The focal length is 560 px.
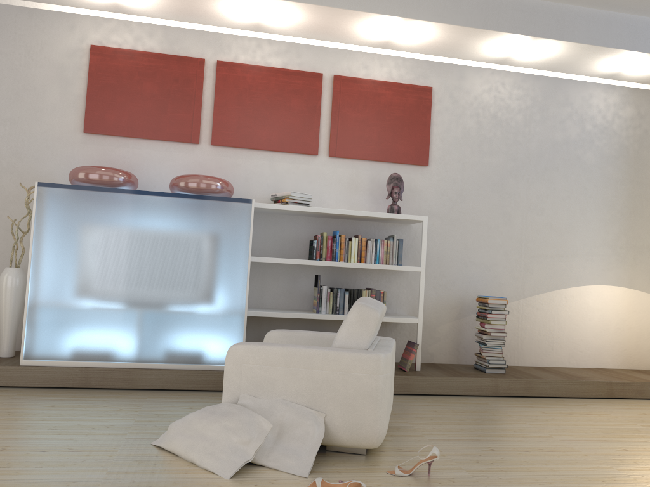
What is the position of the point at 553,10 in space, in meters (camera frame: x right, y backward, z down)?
(2.08, -5.14, -2.13)

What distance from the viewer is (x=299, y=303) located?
5319 millimetres

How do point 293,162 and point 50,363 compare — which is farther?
point 293,162

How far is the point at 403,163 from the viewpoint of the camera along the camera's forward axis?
18.3ft

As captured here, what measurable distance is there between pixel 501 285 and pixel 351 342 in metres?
3.01

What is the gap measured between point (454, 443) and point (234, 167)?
10.2 ft

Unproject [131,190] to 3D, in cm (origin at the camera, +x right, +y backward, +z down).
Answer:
(-152, -443, -42)

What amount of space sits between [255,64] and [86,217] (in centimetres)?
214

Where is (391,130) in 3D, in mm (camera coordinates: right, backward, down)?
(650, -5513, -1104)

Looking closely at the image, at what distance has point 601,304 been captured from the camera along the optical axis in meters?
5.90

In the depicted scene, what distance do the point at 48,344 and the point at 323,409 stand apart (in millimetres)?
2428

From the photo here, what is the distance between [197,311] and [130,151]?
167cm

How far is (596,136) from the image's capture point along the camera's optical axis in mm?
5970

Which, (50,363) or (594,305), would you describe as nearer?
(50,363)

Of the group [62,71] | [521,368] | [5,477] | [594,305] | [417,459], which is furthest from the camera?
[594,305]

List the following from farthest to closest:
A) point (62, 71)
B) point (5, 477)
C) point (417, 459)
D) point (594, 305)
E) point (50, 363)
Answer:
point (594, 305) → point (62, 71) → point (50, 363) → point (417, 459) → point (5, 477)

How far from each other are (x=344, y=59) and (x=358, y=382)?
355cm

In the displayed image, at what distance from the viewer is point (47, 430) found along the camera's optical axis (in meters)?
3.22

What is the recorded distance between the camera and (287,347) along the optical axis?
3104 millimetres

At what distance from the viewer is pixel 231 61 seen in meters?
5.29

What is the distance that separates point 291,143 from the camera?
5.33m

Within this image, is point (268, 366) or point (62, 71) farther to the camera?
point (62, 71)

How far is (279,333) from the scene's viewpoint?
12.8ft
